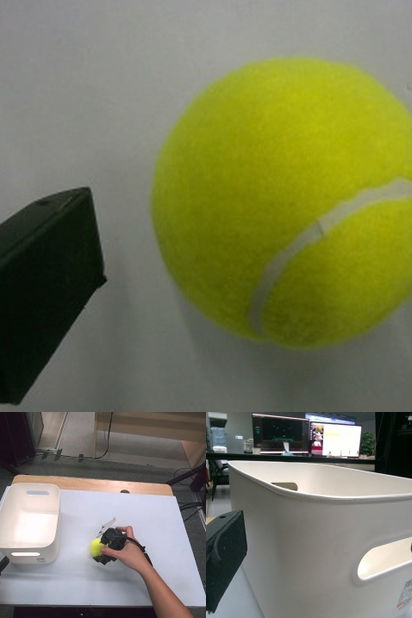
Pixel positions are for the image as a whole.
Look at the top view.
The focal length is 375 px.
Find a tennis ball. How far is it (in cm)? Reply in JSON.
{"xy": [294, 199], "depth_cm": 6.1}
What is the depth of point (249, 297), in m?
0.067
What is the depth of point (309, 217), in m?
0.061
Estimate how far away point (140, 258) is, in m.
0.126
